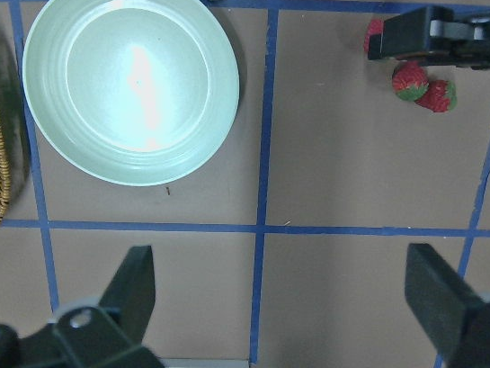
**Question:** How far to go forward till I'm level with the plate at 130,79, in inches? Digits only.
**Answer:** 10.1

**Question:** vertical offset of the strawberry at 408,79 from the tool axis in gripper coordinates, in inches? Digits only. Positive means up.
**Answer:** 2.2

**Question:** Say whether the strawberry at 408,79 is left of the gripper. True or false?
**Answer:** False.

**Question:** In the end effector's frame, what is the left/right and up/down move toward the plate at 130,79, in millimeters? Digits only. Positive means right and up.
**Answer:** -130, 55

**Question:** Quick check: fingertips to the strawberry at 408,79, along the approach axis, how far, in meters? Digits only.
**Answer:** 0.247

